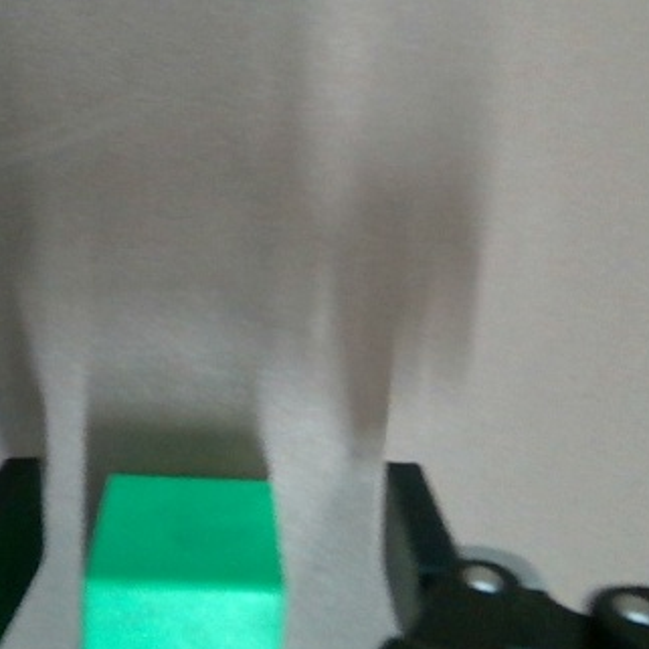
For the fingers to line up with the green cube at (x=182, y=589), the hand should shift 0.3cm to the left.
